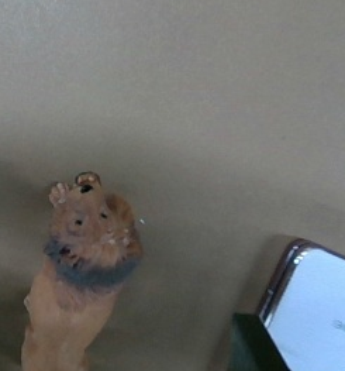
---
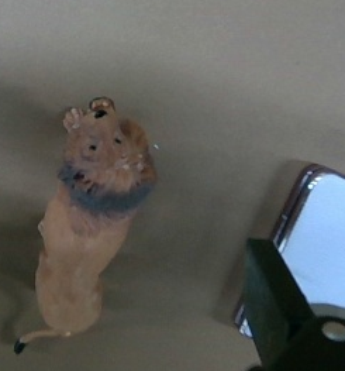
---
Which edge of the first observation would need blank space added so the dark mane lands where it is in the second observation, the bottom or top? bottom
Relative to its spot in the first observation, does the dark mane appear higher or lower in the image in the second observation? higher
